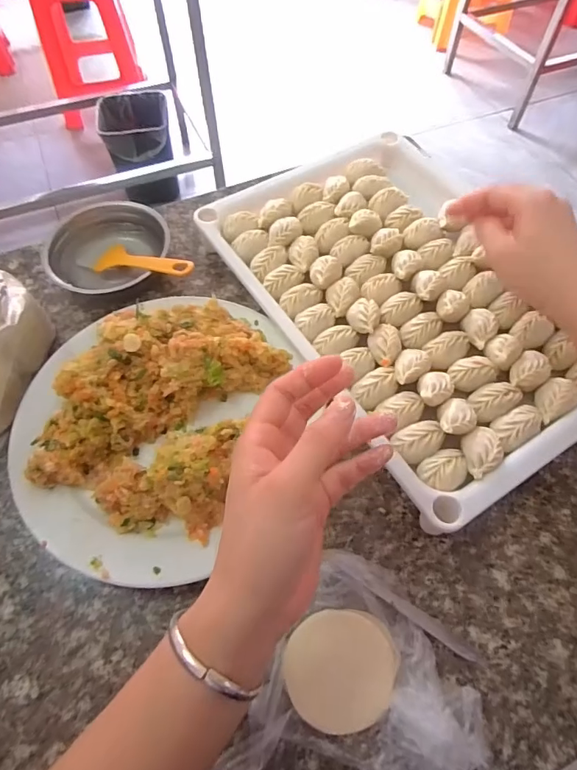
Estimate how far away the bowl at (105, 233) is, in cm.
47.4
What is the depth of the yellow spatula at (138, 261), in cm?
45.0
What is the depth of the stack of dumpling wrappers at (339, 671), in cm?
30.3
